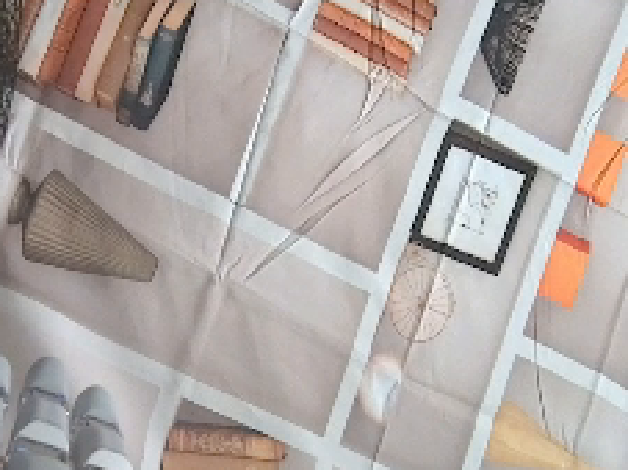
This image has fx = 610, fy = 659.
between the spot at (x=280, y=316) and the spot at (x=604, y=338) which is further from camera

The spot at (x=604, y=338).

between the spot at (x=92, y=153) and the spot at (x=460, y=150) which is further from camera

The spot at (x=460, y=150).

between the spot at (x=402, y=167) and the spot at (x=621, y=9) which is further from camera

The spot at (x=621, y=9).

